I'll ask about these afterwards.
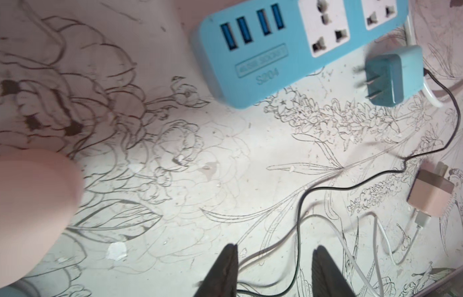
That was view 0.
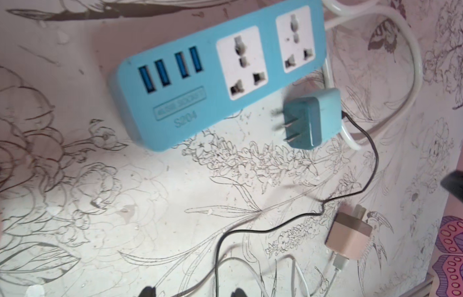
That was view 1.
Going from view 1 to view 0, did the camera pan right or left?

left

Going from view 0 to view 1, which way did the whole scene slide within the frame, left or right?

left

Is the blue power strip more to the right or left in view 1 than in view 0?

left

